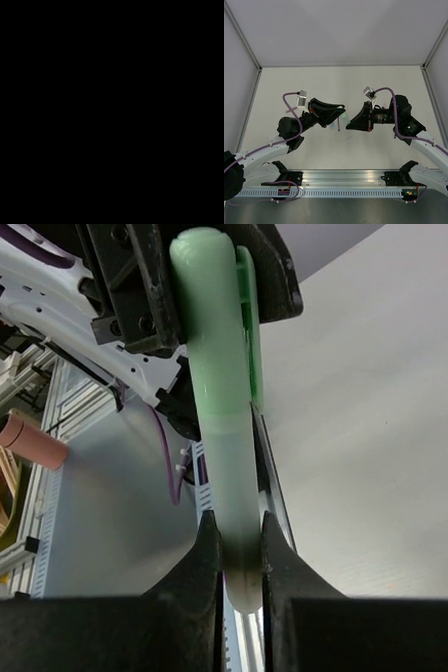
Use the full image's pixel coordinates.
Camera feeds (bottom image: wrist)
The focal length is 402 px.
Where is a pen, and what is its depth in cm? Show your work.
Location: (231, 467)
Opposite edges: (199, 424), (251, 417)
Size in pixels = √((251 - 199)² + (424 - 417)²) = 52 px
True size ≈ 1.3 cm
Depth = focal length × true size / size in pixels = 402 × 1.3 / 52 = 10.1 cm
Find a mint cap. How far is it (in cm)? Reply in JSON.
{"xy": [218, 303], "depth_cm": 8.3}
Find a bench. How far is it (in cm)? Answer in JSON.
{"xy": [418, 425], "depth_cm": 43.4}
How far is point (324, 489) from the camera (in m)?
0.464
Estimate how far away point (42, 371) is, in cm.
117.3
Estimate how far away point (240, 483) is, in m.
0.106
